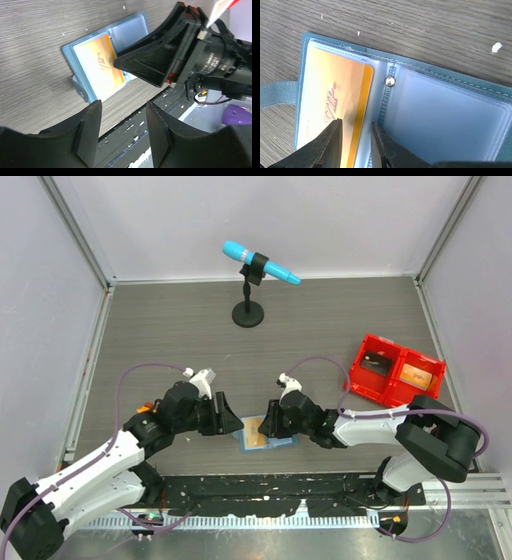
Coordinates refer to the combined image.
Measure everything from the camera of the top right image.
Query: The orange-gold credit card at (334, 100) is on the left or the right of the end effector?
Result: Left
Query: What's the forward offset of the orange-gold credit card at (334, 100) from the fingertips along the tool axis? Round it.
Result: 2 cm
